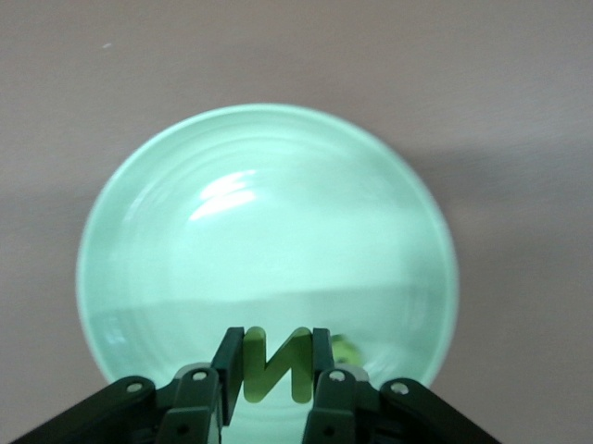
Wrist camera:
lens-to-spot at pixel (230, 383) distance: 0.130 metres
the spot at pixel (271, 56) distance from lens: 0.198 metres
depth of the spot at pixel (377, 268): 0.207 metres
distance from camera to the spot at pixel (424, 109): 0.199 metres
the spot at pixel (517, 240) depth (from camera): 0.208 metres
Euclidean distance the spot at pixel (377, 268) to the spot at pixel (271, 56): 0.133 metres
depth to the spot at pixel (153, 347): 0.215 metres
